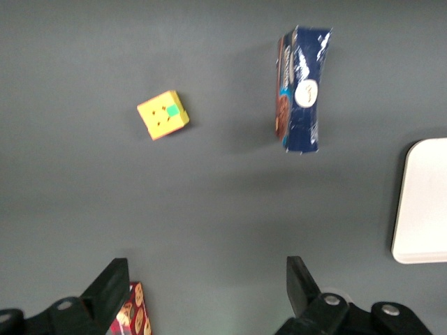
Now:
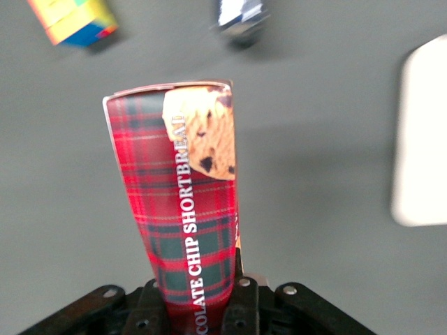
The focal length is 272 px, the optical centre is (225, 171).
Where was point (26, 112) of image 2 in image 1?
[105, 185]
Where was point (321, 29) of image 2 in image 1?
[330, 140]
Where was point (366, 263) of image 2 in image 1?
[353, 296]
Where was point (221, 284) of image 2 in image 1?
moved
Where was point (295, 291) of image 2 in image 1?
on the gripper
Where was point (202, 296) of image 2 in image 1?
out of view
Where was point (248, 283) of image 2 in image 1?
on the gripper
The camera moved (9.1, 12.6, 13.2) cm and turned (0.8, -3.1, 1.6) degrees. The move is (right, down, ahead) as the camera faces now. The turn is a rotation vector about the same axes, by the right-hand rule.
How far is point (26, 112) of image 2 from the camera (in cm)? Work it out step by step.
In image 1: (105, 185)
Lens distortion: small
Without the rotation = (105, 185) rotated by (-0.8, 3.1, -1.6) degrees = (123, 192)
Shift in x = 123 - 26 = 97 px
Pixels from centre = 123 - 225 = -102 px
Depth = (focal length × move right - pixels from centre × move ahead) / shift = (272 × 9.1 - (-102) × 13.2) / 97 = (2475.2 - (-1346.4)) / 97 = 3821.6 / 97 = 39.4 cm
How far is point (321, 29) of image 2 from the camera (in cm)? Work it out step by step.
In image 1: (330, 140)
Lens distortion: small
Without the rotation = (330, 140) rotated by (-0.8, 3.1, -1.6) degrees = (346, 140)
Shift in y = 140 - 29 = 111 px
Pixels from centre = 140 - 171 = -31 px
Depth = (focal length × move down - pixels from centre × move ahead) / shift = (272 × 12.6 - (-31) × 13.2) / 111 = (3427.2 - (-409.2)) / 111 = 3836.4 / 111 = 34.6 cm
